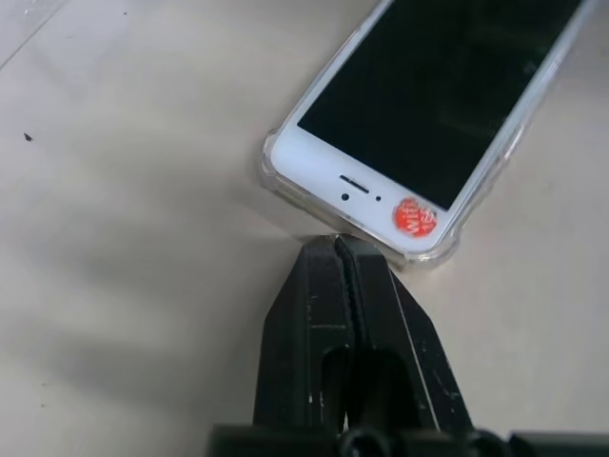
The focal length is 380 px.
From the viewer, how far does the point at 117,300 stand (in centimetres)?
10.1

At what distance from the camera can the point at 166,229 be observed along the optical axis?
0.107m

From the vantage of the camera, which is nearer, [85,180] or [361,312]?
[361,312]

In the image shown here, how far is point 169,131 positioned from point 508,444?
0.370 ft

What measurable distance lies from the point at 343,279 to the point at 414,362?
0.80 inches

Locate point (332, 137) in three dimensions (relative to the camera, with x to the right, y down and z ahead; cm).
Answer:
(0.8, -2.6, 10.6)

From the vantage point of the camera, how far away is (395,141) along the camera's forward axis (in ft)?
0.342

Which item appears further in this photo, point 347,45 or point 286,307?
point 347,45

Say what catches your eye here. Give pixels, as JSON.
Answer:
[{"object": "clear plastic phone case", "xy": [439, 248]}]

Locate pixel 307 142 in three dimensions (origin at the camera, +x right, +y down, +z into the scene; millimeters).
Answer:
(1, -25, 106)

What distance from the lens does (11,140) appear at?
12.1 cm

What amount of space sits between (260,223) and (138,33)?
8.6 centimetres

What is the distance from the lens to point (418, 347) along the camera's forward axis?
0.061 m

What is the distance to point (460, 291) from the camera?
3.86 inches

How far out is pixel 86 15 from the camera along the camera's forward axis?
0.452 ft

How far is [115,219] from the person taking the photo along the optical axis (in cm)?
10.8

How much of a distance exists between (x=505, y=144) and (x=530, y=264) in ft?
0.109

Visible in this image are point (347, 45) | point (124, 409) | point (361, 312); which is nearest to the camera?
point (361, 312)
